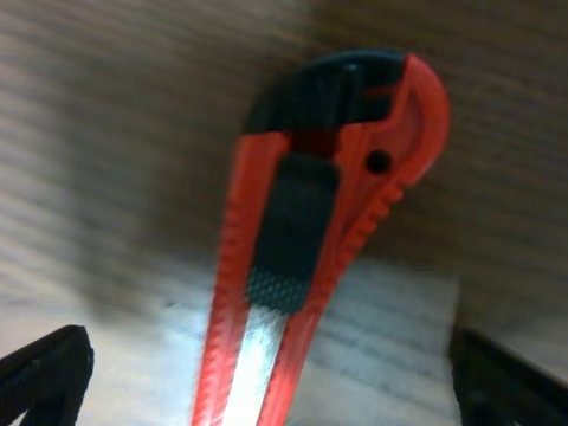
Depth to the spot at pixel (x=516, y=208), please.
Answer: 3.4 inches
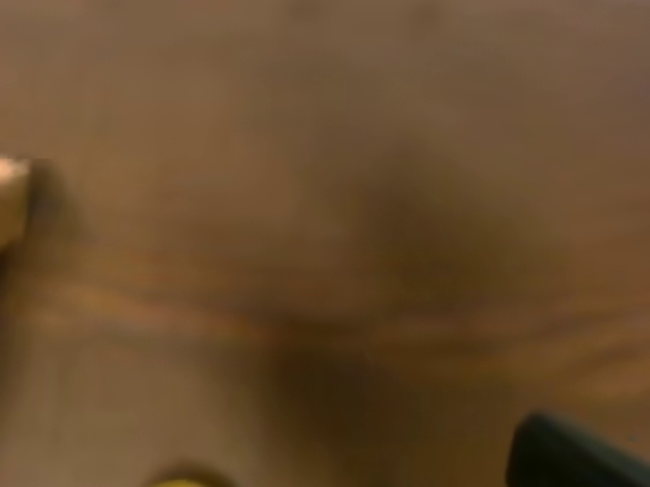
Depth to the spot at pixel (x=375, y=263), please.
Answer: 12.9 inches
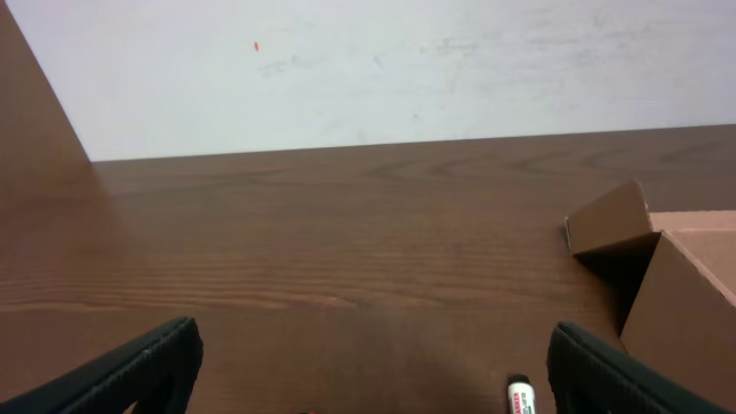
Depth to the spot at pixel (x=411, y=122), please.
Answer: 23.2 inches
